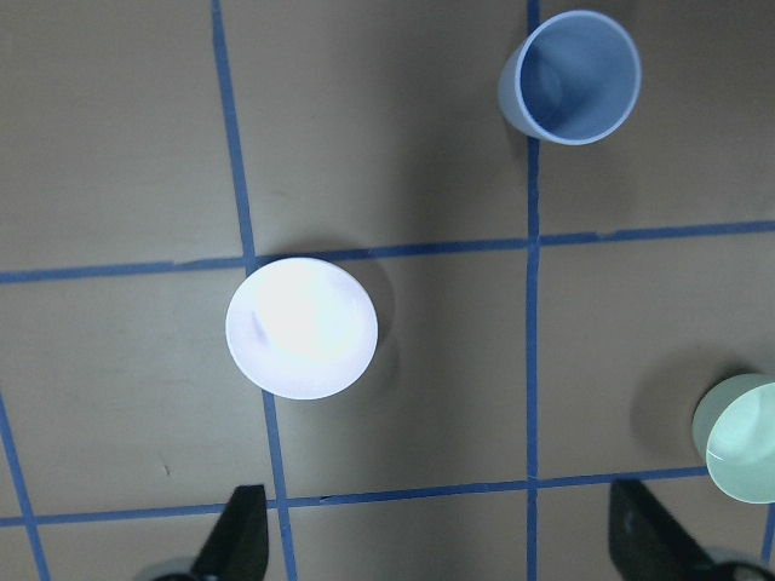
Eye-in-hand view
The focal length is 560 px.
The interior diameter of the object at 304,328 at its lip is 11.2 cm.
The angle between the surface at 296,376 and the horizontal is 68 degrees.
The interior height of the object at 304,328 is 4.0 cm.
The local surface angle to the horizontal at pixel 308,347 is 4 degrees.
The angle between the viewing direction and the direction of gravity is 15 degrees.
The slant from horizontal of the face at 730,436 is 1 degree.
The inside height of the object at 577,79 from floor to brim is 9.9 cm.
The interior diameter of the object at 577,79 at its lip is 7.3 cm.
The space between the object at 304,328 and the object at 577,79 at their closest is 16.0 cm.
